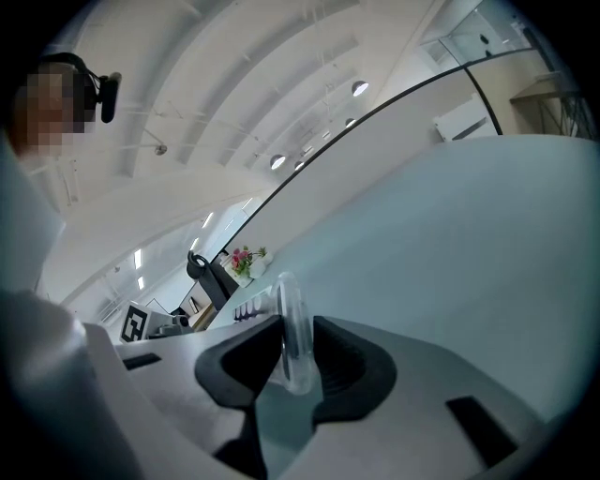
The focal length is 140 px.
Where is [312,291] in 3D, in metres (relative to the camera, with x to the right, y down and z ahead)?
(0.026, 0.090, 0.264)

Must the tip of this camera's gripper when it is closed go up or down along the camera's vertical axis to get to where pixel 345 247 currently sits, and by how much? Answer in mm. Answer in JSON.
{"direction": "up", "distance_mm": 47}

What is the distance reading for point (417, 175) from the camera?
0.306 metres

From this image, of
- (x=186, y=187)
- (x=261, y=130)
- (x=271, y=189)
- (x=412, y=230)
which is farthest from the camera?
(x=271, y=189)

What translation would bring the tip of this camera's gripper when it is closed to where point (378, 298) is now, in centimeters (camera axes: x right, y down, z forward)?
(10.5, 1.4, 4.9)

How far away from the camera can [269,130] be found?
362.5 cm

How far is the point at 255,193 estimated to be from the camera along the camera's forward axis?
177.00 inches

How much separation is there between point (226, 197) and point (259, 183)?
6.131 ft

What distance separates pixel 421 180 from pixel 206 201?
11.929 feet

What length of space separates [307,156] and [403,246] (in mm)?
6292

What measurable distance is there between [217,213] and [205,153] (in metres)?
2.594

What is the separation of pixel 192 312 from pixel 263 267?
158.5cm

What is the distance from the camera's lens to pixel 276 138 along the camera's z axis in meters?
4.133

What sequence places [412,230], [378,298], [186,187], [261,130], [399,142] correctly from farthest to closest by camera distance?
[261,130], [186,187], [399,142], [412,230], [378,298]

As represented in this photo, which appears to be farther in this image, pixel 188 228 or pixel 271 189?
pixel 271 189

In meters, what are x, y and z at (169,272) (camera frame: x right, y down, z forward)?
(-5.677, 1.217, 4.832)

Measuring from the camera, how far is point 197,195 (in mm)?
2664

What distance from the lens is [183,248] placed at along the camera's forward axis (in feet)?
15.969

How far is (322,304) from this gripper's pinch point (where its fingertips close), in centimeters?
12.7

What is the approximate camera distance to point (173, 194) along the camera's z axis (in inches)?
86.32

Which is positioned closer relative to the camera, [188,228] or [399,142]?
[399,142]

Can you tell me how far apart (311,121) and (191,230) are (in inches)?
239.38

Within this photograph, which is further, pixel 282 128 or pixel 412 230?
pixel 282 128

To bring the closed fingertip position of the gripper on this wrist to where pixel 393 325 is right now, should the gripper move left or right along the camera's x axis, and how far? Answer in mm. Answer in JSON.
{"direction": "right", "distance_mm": 103}

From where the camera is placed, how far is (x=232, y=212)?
17.534 feet

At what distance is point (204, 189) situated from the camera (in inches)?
113.27

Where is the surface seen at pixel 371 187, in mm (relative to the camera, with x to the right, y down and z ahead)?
(291, -231, 508)
